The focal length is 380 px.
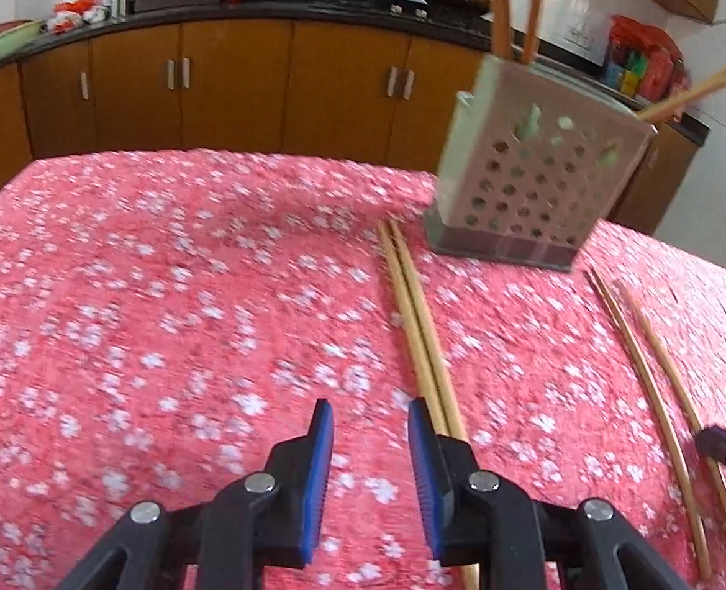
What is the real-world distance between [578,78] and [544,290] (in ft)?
4.383

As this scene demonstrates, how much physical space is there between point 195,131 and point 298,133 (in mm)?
376

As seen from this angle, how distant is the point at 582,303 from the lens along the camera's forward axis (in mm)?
258

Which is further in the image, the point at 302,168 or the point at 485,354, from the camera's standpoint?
the point at 302,168

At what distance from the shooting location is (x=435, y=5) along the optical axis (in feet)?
3.762

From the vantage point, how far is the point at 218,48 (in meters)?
0.992

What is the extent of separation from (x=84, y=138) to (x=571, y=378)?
1.659 meters

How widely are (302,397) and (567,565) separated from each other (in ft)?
0.431

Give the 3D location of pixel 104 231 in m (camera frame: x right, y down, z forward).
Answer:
(-0.186, -0.048, 0.228)

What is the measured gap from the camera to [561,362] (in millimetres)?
208

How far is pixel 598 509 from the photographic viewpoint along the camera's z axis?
0.061 meters

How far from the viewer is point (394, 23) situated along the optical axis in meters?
0.994

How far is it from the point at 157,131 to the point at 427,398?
1422 millimetres

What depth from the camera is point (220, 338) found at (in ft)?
0.596

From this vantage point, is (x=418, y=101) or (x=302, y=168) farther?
(x=418, y=101)

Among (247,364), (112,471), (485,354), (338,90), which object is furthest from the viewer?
(338,90)

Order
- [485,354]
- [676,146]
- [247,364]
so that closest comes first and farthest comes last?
[247,364]
[485,354]
[676,146]

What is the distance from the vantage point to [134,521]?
0.192 feet

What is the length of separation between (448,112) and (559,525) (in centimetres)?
138.3

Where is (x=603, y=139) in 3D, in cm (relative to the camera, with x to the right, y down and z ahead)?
(15.5, -10.4, 19.8)

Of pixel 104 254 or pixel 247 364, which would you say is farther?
pixel 104 254

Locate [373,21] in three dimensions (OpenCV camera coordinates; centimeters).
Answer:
(2.8, -87.4, 98.9)

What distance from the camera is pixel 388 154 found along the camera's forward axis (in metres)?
1.342
